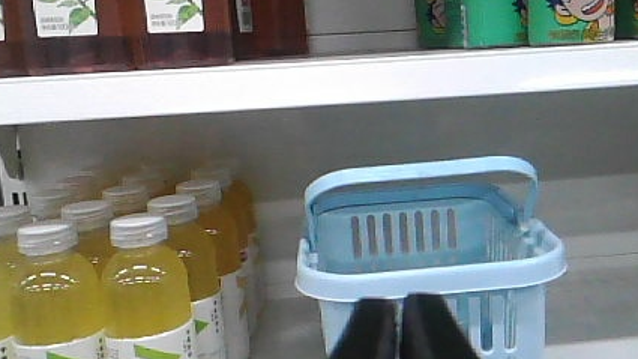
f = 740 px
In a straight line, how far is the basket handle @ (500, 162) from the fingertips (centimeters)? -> 42 cm.
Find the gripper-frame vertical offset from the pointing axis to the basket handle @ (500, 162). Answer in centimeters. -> Down 12 cm.
